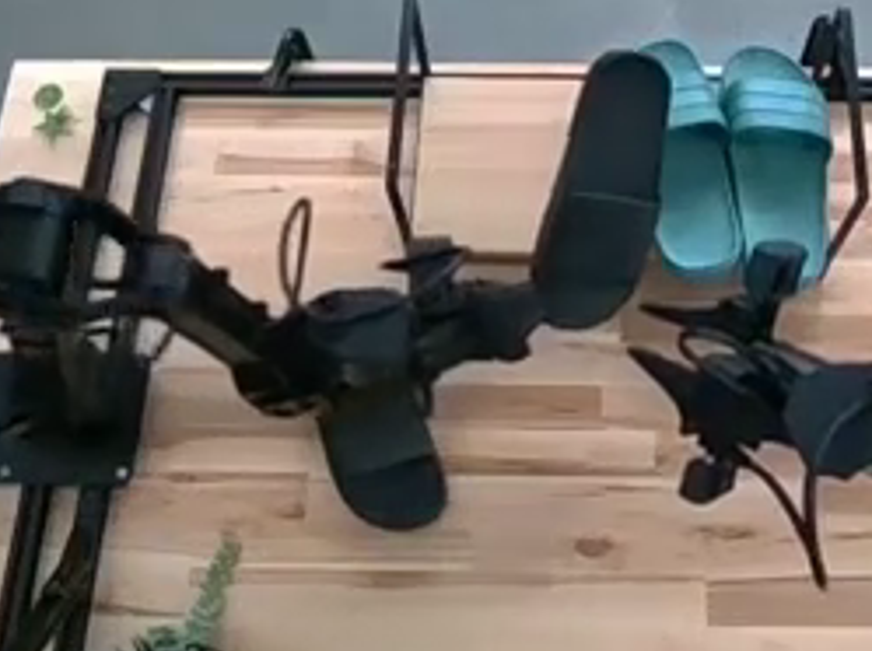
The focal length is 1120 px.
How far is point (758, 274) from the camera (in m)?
0.703
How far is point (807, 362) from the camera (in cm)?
71.1
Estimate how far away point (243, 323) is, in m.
0.821
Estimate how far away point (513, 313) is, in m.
0.865
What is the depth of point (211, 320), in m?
0.781
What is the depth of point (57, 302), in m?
0.696
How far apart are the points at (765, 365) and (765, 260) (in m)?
0.066
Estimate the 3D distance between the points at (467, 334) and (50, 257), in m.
0.337
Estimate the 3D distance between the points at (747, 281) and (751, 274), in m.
0.005
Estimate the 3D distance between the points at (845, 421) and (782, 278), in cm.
12.2
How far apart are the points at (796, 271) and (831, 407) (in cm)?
12.9
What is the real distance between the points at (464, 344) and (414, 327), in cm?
4.3
